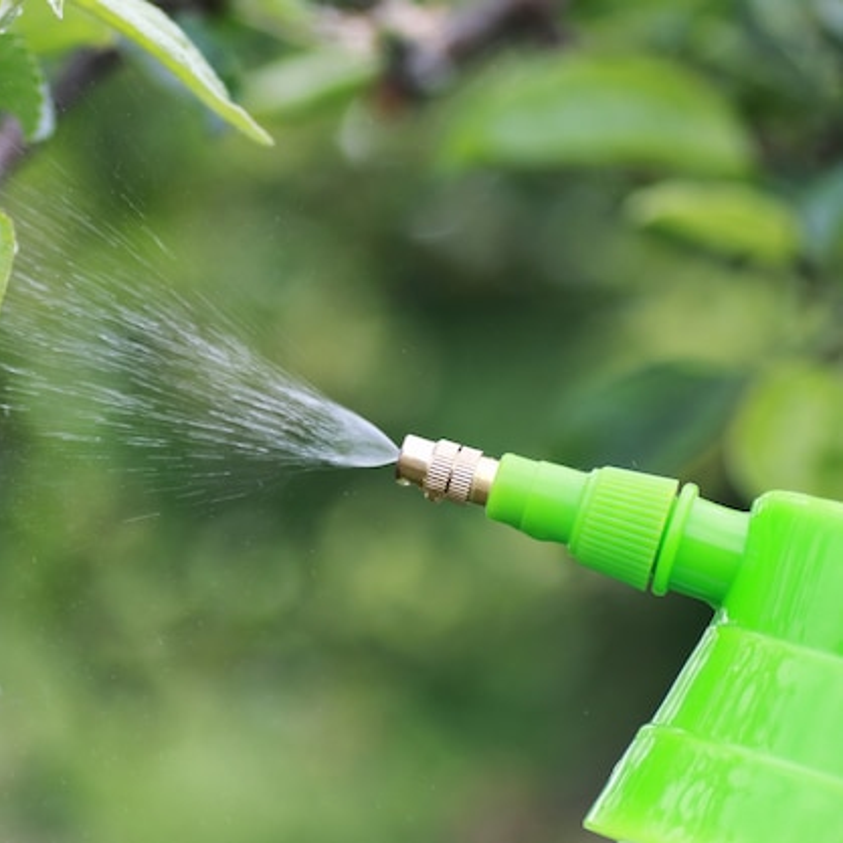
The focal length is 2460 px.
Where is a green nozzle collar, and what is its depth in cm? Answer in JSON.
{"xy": [623, 524], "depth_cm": 47.7}
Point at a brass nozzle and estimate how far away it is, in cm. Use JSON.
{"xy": [445, 470], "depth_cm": 48.7}
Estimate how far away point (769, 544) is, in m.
0.48
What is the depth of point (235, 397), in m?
0.61
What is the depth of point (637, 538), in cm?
47.8
